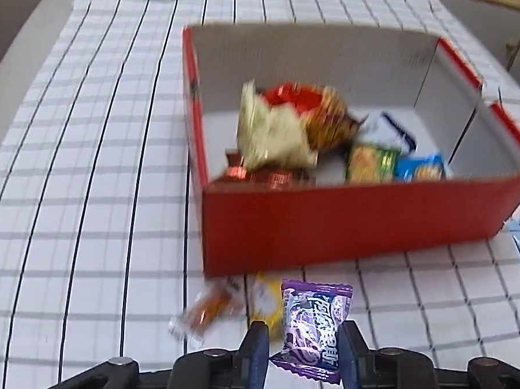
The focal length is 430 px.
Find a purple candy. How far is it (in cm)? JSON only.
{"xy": [314, 306], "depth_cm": 15.8}
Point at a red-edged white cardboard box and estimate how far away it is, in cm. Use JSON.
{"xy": [411, 75], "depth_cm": 47.5}
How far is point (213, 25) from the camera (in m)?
0.371
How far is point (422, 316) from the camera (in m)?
0.344
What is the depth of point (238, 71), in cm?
41.8
